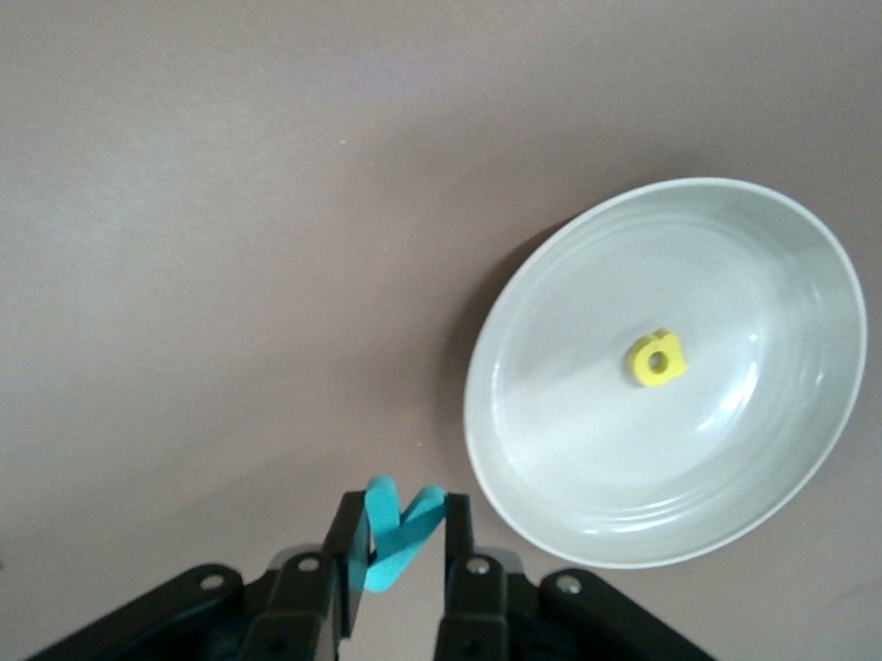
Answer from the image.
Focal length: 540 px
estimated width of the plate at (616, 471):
19.8 cm
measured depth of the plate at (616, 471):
28.5 cm
